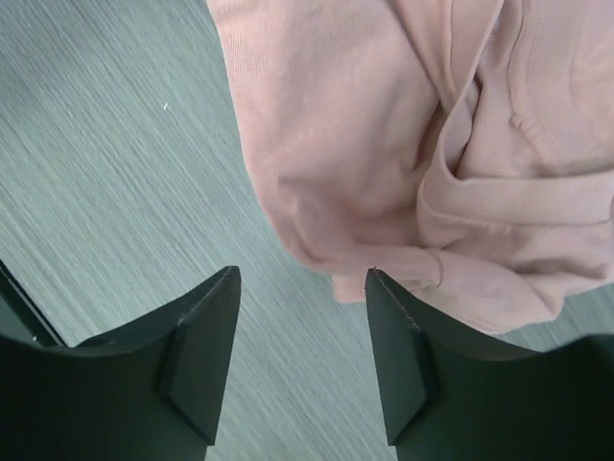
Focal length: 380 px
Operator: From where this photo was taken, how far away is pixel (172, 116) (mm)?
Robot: approx. 235 mm
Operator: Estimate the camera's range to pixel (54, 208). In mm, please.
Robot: approx. 259 mm
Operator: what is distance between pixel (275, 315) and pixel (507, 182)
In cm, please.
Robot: approx. 16.1 cm
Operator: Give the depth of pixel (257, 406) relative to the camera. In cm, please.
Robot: approx. 27.1 cm
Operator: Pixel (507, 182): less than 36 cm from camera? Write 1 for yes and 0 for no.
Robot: 1
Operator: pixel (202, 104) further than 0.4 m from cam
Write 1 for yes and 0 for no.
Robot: 0
